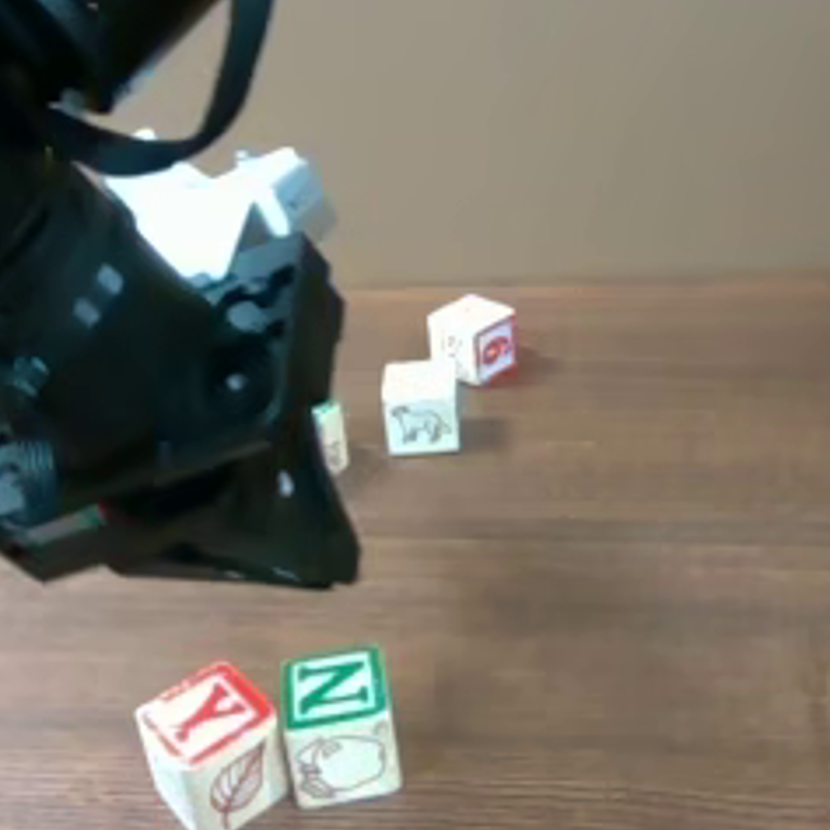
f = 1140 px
Need to know how long the green-printed cube at (337, 716) is before moving on.
=> 4.2cm
Could you tell me whether the green-printed cube at (337, 716) would fit into a gap 1cm wide? Answer yes or no.
=> No
Please report the distance between the lens and the green-printed cube at (337, 716).
=> 31.8cm
